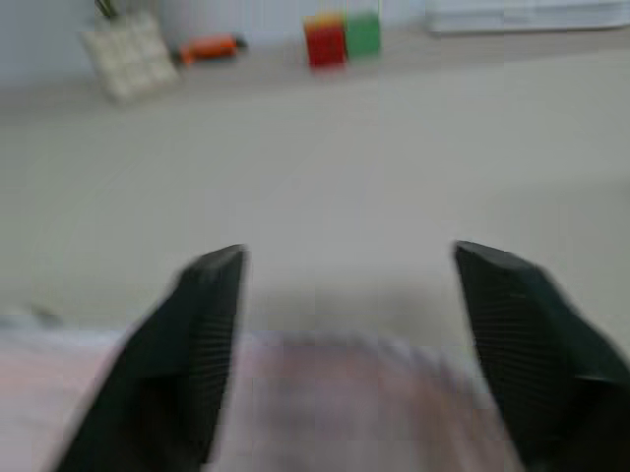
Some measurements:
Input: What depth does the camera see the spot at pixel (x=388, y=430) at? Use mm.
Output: about 117 millimeters
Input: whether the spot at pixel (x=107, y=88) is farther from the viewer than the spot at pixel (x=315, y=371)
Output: yes
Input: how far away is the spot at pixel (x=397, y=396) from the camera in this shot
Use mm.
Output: about 124 millimeters
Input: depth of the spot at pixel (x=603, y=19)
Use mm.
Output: about 386 millimeters
